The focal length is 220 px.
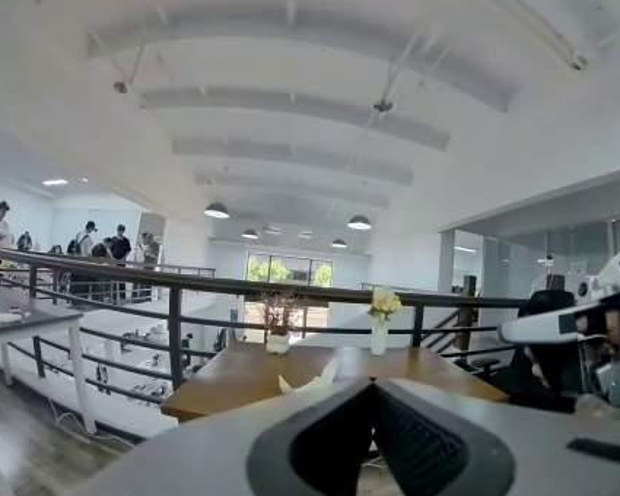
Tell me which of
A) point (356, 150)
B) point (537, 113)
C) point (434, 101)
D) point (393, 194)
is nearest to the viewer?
point (537, 113)

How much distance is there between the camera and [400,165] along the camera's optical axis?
15.202 ft

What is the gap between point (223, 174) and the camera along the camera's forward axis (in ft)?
18.945

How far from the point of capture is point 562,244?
92.51 inches

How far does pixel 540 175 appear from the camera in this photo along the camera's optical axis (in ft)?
5.080

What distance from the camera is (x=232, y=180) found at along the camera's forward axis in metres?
5.880

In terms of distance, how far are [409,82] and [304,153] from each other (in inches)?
108.79

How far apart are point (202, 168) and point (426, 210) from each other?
565.7 cm

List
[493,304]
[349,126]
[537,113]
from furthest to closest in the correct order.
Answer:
[349,126] → [537,113] → [493,304]

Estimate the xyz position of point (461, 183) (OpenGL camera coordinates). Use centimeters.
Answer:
(244.5, 115.9, -303.2)

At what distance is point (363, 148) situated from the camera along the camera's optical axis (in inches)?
170.50

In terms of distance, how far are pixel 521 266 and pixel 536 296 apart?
387.4 cm

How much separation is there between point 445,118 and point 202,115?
14.431 feet

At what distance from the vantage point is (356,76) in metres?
2.751

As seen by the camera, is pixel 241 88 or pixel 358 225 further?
pixel 358 225

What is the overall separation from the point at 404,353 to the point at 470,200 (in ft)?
10.116

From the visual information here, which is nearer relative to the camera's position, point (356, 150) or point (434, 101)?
point (434, 101)

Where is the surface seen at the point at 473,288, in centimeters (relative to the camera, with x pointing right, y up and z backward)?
(233.5, -56.0, -256.0)

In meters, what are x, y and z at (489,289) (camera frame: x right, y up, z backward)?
(3.867, -0.868, -3.695)

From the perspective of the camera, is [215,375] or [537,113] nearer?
[215,375]

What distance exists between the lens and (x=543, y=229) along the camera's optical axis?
273.9 centimetres

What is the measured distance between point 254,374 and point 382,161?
4.954 metres

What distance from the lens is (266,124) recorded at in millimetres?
4130
